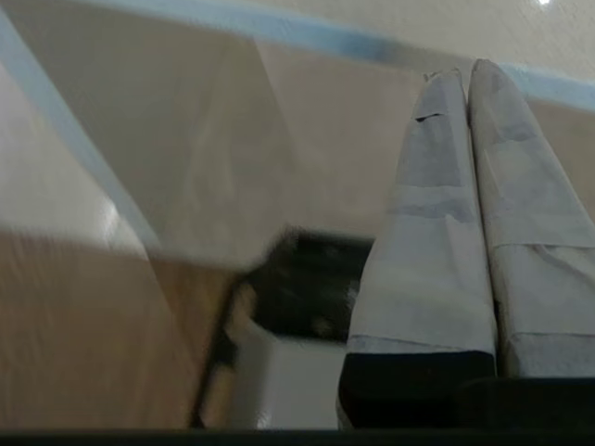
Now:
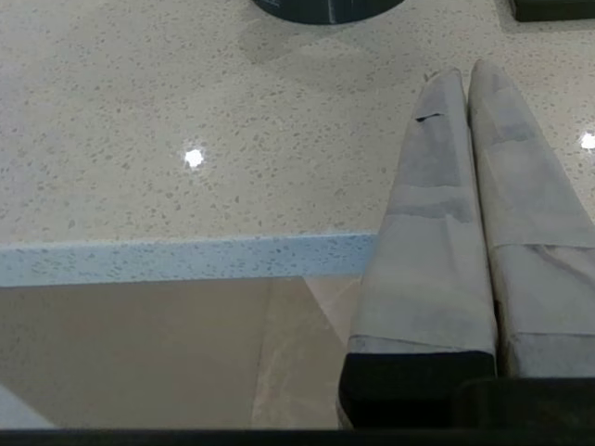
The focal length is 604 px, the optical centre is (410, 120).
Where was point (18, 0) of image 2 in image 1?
out of view
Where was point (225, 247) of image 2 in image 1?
[247, 11]
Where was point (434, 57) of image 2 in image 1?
out of view
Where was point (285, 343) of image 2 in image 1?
[230, 97]
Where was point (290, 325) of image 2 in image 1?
[237, 83]
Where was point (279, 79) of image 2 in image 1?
out of view
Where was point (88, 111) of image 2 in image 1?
out of view
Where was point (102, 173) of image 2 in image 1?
out of view
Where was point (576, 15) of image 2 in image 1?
out of view
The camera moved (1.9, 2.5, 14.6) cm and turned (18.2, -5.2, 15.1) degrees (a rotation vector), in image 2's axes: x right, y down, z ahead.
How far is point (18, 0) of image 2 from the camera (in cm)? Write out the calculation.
In image 1: out of view, so can't triangulate
Depth ≈ 49.0 cm
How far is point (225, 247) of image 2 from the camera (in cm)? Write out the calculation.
In image 1: (247, 11)
Lens distortion: small
Without the rotation = (247, 11) rotated by (-18.2, 5.2, -15.1) degrees = (307, 241)
Disparity in x = 307 - 225 = 82 px
Pixels from centre = 307 - 410 = -103 px
Depth = (focal length × move right - pixels from centre × move ahead) / disparity = (604 × 1.9 - (-103) × 14.6) / 82 = (1147.6 - (-1503.8)) / 82 = 2651.4 / 82 = 32.3 cm
